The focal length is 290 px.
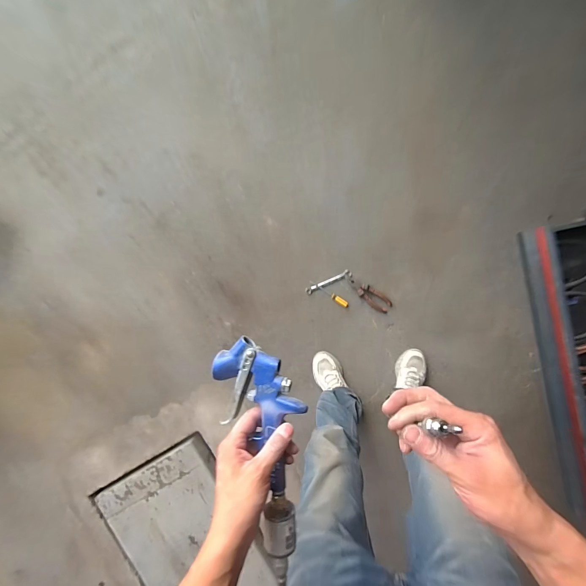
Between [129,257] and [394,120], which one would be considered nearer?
[394,120]

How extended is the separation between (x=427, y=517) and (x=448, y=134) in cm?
114.0

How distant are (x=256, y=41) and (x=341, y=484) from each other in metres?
1.449

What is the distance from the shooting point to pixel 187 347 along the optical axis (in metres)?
1.198

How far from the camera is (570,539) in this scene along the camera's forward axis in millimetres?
218

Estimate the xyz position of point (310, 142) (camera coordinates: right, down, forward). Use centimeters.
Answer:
(6.8, -57.3, 112.0)

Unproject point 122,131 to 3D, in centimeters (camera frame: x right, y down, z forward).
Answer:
(-69.8, -66.0, 120.2)

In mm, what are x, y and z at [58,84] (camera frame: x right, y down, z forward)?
(-948, -841, 1187)

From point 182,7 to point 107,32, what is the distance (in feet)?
1.123

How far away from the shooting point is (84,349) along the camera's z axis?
4.107 feet

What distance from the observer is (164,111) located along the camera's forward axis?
116.0cm

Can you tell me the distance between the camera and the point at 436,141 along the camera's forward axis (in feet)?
3.458

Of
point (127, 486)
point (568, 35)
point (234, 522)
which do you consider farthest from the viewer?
point (127, 486)

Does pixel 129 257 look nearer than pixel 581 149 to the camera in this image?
No

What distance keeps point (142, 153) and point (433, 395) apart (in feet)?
4.392

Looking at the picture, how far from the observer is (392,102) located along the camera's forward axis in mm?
1075

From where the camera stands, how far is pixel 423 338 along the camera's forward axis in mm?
1093

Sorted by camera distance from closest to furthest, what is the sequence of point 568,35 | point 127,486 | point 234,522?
point 234,522
point 568,35
point 127,486

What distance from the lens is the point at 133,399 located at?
1.241 m

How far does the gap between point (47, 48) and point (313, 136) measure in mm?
1109

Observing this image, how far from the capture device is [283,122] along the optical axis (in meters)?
1.130

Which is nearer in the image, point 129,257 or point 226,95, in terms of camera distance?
point 226,95

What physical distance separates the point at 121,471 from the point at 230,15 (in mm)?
1906
